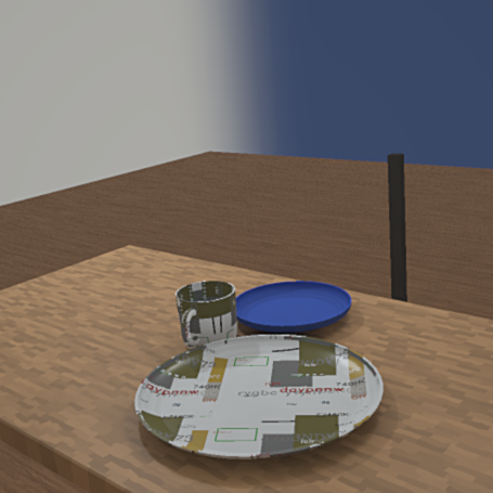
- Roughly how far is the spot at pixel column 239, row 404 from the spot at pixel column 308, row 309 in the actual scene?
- roughly 26.5 cm
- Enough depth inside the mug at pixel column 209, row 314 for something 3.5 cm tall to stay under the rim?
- yes
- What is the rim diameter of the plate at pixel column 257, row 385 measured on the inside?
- roughly 25.4 cm
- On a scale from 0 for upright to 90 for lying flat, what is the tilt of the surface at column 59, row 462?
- roughly 1°
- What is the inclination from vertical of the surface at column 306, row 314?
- roughly 90°
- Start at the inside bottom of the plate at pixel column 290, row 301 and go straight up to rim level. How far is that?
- roughly 1.8 cm
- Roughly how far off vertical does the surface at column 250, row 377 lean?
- roughly 90°
